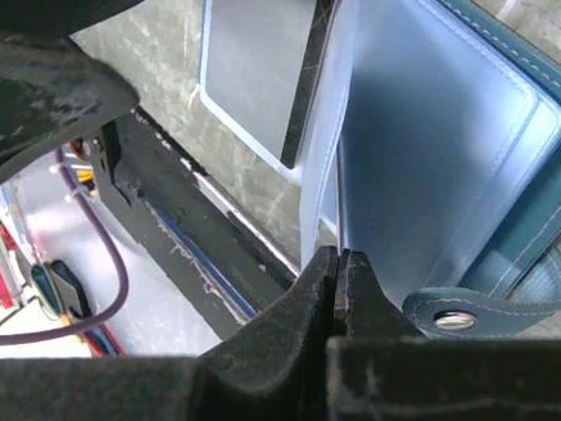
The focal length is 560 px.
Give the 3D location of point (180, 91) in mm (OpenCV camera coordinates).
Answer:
(-49, -60, 287)

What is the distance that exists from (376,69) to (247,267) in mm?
169

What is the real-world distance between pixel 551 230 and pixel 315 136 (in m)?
0.09

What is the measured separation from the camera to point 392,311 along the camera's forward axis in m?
0.10

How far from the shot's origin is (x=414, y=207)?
0.532 ft

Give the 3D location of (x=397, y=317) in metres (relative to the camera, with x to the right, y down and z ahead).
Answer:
(0.020, 0.018, 0.093)

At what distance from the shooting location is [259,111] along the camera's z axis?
21.1cm

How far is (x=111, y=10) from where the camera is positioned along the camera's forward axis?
0.492ft

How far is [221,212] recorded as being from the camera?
30.4cm

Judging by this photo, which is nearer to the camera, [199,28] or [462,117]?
[462,117]

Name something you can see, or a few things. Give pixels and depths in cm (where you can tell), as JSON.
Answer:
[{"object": "clear inner pocket leaf", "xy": [428, 143]}, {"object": "dark credit card", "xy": [271, 16], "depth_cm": 18.4}]

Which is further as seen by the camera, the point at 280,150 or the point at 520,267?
the point at 280,150

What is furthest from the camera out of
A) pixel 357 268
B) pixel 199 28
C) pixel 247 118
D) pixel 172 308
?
pixel 172 308

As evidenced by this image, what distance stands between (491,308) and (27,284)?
4.709 feet

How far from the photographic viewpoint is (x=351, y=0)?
0.504 ft

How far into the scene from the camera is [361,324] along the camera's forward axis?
0.09 m

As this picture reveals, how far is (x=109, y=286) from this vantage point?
23.37 inches

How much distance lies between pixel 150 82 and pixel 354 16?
18.3cm
